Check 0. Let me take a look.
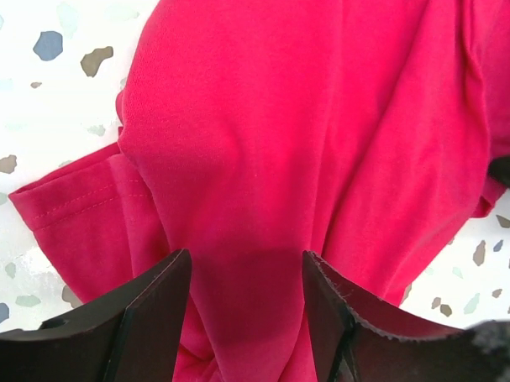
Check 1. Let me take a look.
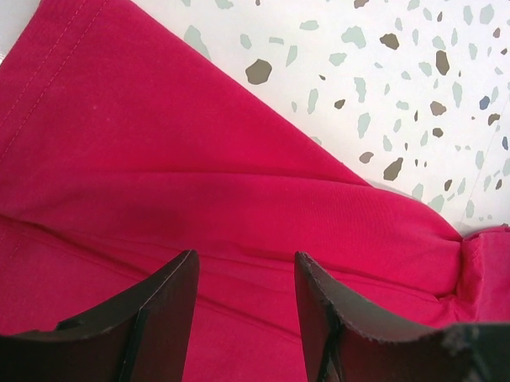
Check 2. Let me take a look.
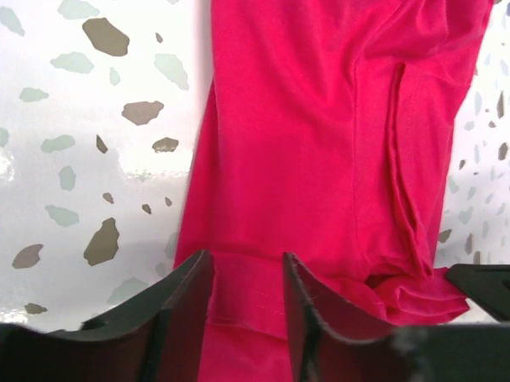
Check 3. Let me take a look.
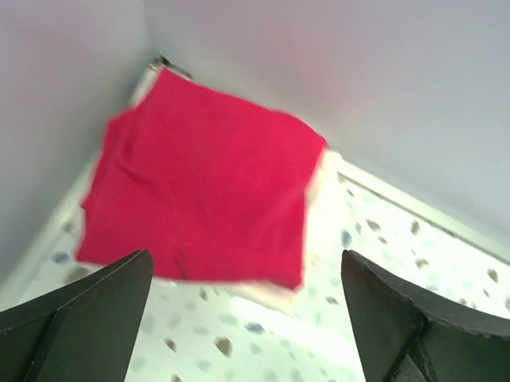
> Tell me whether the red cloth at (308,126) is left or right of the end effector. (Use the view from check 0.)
To line up with the red cloth at (308,126), the gripper must shift right.
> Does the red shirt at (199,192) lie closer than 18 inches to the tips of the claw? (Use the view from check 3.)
Yes.
